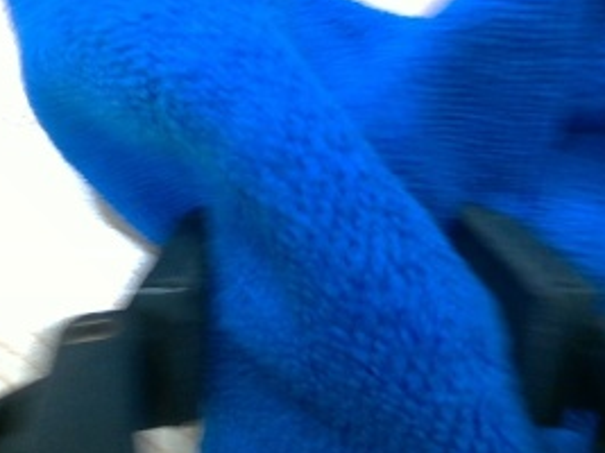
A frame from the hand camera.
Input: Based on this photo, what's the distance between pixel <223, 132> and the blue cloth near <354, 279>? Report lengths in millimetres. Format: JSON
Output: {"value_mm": 29}
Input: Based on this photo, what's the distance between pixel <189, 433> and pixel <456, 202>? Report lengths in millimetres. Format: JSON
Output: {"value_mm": 64}
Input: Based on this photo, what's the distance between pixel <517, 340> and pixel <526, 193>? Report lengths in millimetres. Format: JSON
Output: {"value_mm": 37}
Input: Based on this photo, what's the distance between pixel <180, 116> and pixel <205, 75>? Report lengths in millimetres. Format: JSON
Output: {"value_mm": 7}
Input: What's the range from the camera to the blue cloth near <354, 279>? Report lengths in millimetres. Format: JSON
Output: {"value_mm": 70}
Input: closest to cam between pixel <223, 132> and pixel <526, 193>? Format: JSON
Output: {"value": "pixel <223, 132>"}
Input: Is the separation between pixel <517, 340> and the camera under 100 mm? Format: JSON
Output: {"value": true}
